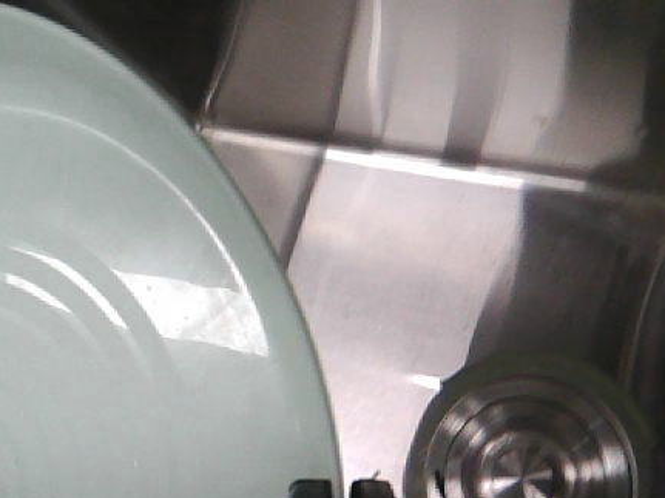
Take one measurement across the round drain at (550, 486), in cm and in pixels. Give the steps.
Actual size ≈ 11.9 cm
Edge pixels: (407, 475), (643, 494)
Apparent size = √((643 - 407)² + (494 - 475)²) = 237 px
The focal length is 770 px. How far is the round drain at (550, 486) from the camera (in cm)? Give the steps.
Distance = focal length × actual size / apparent size = 770 × 11.9 / 237 = 38.7 cm
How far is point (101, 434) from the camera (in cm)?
15.0
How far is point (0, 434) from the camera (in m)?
0.155
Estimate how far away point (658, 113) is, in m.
0.333
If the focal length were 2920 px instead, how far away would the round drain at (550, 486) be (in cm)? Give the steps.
Distance = focal length × actual size / apparent size = 2920 × 11.9 / 237 = 146.6 cm
